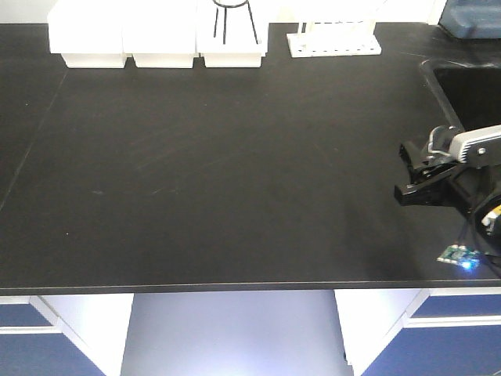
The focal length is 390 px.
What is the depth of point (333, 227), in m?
0.61
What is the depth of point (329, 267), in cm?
57.2
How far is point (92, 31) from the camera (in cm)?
99.8
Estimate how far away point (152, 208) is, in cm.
63.9
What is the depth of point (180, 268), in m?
0.57
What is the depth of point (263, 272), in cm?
56.6
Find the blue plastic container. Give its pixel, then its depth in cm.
(463, 19), 96.3 cm
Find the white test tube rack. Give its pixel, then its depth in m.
(351, 37), 0.943 m
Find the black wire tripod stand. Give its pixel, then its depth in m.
(225, 16), 1.005 m
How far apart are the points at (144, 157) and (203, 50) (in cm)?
29.9
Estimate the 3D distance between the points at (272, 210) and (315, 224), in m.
0.07
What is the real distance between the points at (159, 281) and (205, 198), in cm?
16.2
